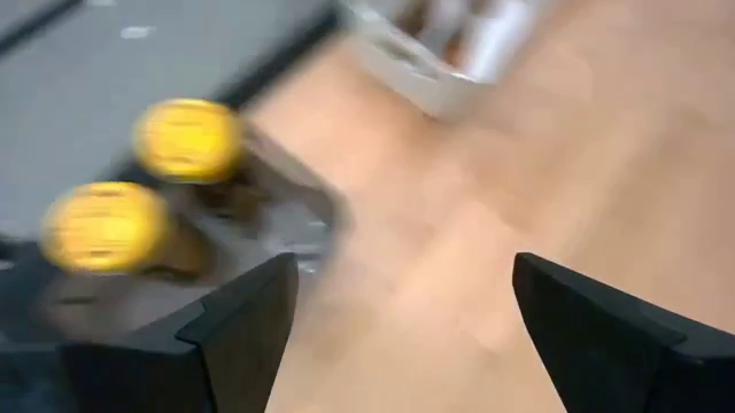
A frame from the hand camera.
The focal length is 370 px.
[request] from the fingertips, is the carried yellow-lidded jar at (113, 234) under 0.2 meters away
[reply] Yep.
